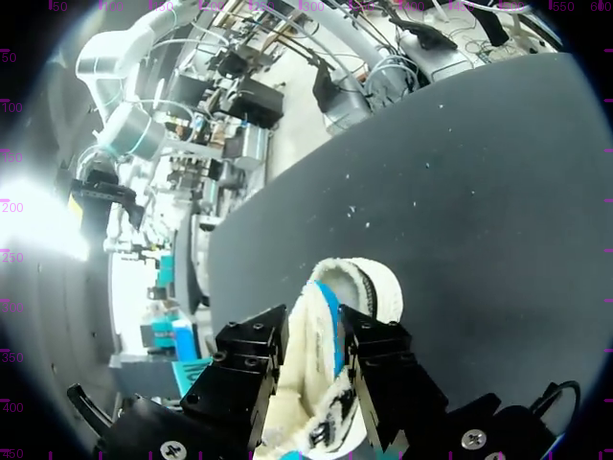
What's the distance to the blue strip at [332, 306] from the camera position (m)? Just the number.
0.128

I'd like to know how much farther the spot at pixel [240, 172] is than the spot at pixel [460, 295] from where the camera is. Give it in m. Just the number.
2.029

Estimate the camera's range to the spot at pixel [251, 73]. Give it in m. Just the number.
2.919

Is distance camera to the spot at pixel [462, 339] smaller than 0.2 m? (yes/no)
yes

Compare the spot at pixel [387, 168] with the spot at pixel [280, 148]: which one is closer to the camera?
spot at pixel [387, 168]

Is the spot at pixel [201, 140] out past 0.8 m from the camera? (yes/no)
yes

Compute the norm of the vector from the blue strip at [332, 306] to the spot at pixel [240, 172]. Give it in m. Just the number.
2.341

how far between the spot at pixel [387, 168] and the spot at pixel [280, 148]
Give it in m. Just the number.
1.849

